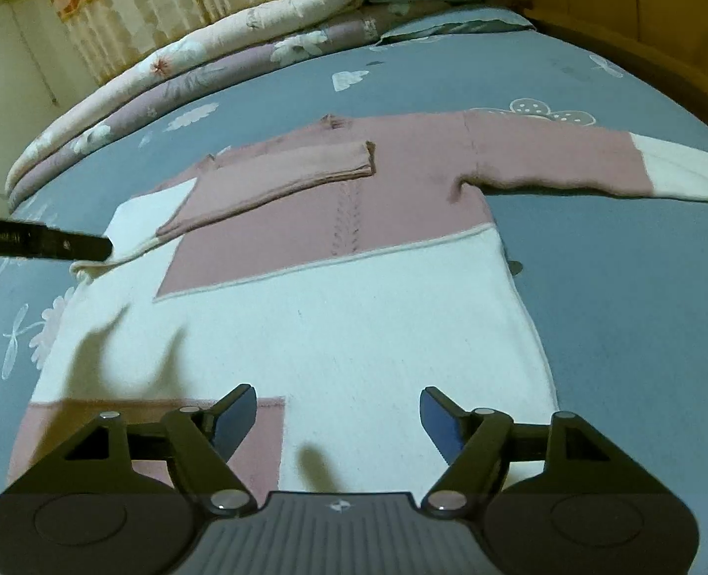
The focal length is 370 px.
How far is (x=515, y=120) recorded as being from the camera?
34.3cm

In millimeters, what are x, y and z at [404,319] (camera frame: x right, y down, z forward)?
(30, 19, 217)

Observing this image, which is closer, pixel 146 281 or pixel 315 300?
pixel 315 300

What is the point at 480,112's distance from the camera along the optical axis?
367mm

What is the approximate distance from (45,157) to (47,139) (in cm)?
8.1

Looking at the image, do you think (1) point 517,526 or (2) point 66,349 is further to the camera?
(2) point 66,349

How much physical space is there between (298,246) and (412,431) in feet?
0.560

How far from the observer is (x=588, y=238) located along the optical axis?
0.744 ft

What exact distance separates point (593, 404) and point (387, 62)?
0.720 m

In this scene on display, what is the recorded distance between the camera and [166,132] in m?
0.728

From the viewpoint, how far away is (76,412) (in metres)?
0.226

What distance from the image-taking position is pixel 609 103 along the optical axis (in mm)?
369

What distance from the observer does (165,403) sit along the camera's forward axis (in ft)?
0.709

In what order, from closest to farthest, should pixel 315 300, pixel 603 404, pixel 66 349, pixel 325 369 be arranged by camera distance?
pixel 603 404 < pixel 325 369 < pixel 315 300 < pixel 66 349

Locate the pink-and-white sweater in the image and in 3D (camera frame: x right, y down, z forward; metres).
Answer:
[333, 285], at (-0.014, -0.002, 0.250)

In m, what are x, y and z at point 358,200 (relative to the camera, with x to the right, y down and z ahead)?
(0.004, -0.074, 0.309)

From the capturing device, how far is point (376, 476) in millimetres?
161

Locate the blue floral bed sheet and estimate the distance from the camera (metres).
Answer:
[625,314], 0.179 metres

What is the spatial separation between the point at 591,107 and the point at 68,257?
565 mm
